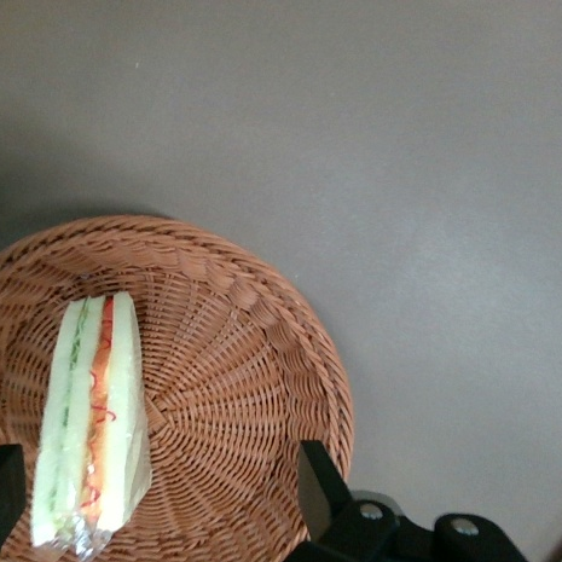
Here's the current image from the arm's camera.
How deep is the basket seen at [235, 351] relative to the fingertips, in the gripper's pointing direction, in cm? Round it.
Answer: 18 cm
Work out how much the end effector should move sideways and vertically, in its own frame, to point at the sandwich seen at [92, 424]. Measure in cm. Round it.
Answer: left: 6 cm, down: 4 cm
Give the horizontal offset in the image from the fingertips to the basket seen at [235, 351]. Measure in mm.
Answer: right: 20 mm
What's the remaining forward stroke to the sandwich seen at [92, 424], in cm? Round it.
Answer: 10 cm
